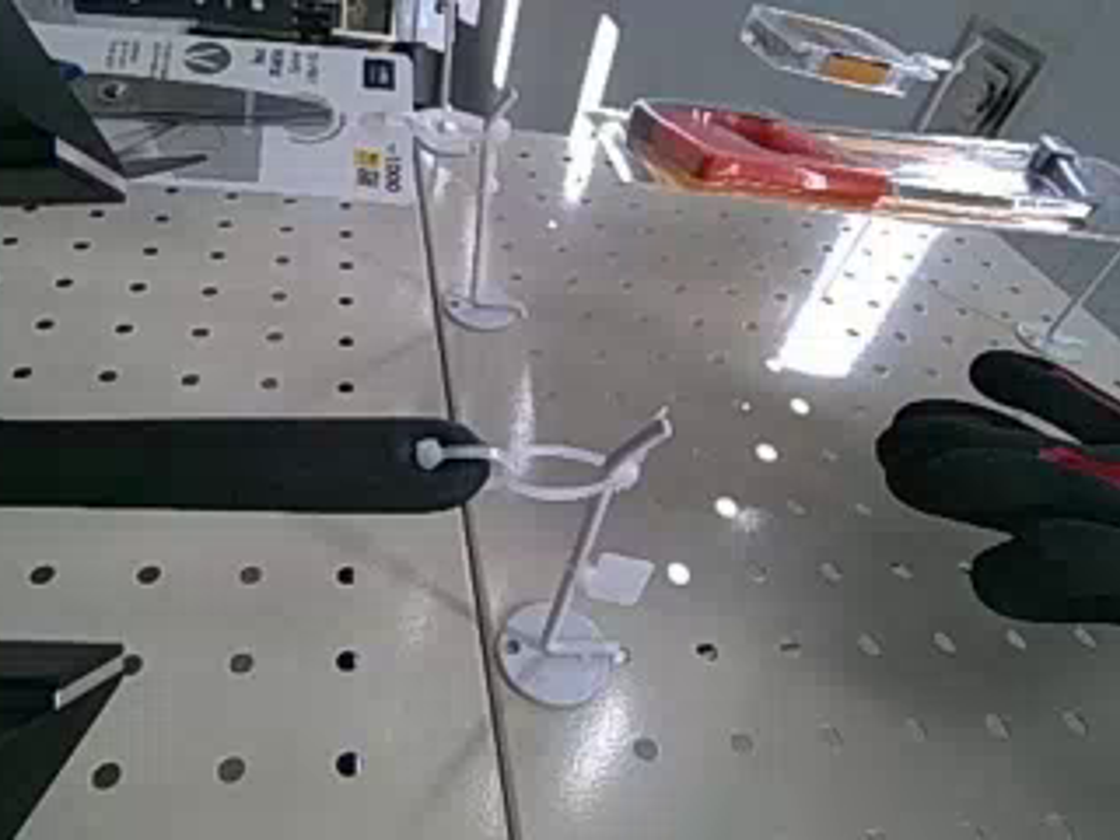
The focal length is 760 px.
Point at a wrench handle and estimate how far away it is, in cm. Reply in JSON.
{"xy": [180, 463], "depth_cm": 13.9}
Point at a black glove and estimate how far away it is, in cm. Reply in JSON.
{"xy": [1072, 495], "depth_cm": 18.5}
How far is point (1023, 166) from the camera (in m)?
0.360
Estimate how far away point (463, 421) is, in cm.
29.3
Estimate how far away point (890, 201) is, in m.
0.296
